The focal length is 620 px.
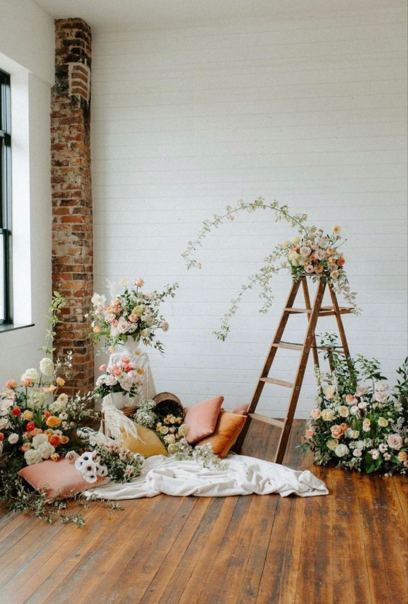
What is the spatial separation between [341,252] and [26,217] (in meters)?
2.94

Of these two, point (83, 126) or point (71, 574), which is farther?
point (83, 126)

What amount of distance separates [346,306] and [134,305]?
2.12 meters

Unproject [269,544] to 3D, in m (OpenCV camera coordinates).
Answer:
(0.35, 1.29, 3.27)

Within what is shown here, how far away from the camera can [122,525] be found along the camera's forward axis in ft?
11.6

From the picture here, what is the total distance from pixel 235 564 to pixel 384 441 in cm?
179

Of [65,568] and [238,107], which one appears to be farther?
[238,107]

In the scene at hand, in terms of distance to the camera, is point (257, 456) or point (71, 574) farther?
point (257, 456)

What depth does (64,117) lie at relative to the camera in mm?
5977

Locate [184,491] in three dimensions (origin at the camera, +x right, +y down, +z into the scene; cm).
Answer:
(-13, 123, 399)

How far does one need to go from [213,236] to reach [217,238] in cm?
4

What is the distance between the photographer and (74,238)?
6.02m

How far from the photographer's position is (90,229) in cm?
621

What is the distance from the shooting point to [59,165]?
6.02 meters

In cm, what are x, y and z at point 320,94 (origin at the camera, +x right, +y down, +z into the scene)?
(109, -195, 579)

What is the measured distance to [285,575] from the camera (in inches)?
116

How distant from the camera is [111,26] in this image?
19.9 feet

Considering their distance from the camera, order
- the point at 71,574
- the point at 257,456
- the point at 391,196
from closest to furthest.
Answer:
the point at 71,574 → the point at 257,456 → the point at 391,196

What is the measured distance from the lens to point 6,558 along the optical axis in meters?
3.13

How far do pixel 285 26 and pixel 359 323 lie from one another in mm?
2885

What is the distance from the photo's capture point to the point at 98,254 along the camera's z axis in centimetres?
627

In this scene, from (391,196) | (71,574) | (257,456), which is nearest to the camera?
(71,574)

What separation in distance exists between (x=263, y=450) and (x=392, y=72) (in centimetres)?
361
